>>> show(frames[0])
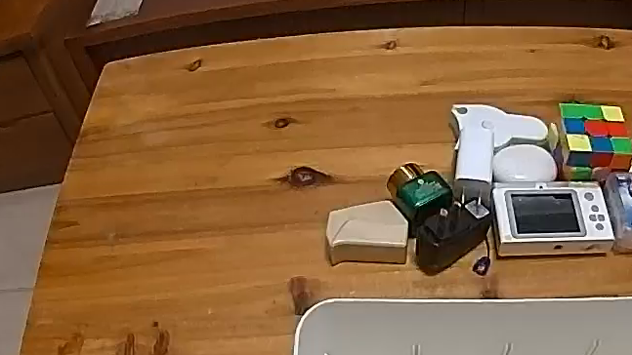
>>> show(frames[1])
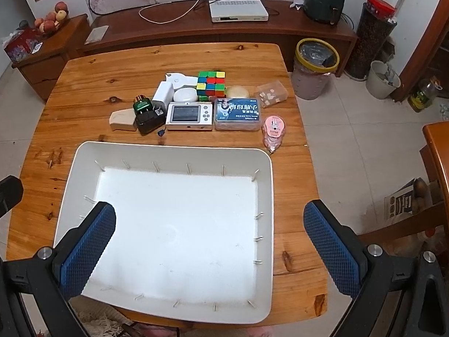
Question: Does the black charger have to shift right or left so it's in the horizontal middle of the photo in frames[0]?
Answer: left

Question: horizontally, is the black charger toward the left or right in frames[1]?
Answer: left

